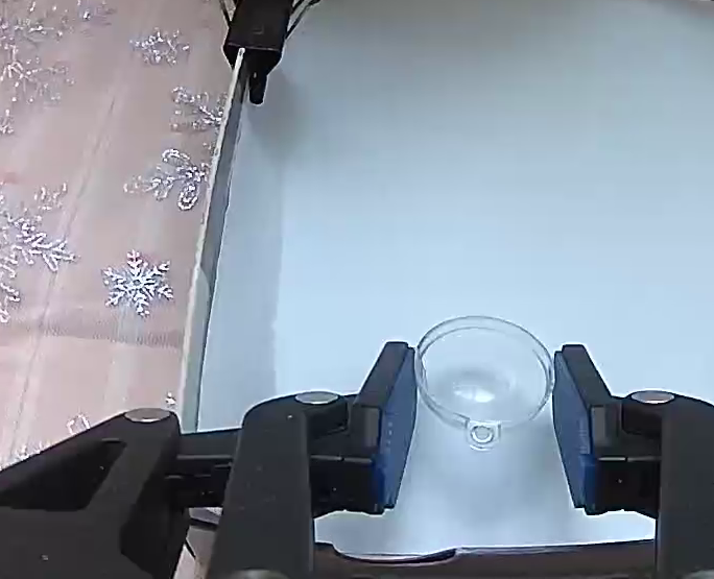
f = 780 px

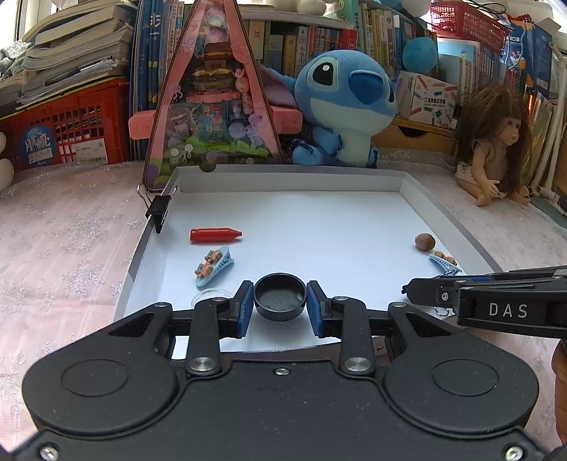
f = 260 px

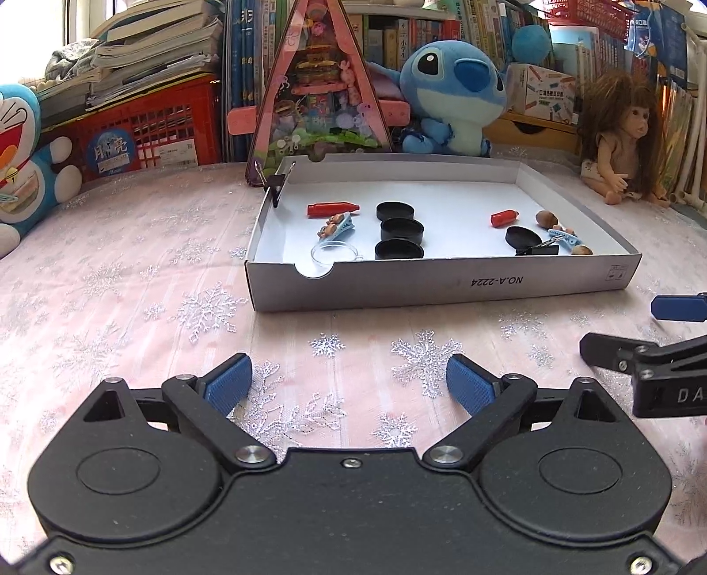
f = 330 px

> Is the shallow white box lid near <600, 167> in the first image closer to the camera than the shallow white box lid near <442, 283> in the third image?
No
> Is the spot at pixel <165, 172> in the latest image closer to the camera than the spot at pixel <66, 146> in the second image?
No
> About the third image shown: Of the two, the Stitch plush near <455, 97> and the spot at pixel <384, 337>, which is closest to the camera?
The spot at pixel <384, 337>
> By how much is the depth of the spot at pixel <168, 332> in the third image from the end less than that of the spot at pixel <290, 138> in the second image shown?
0.159 m
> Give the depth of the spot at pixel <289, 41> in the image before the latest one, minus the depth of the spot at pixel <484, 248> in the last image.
0.110 m
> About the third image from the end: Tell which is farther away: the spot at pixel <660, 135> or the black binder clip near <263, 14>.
The spot at pixel <660, 135>
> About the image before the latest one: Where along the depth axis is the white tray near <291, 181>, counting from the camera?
0.312 m
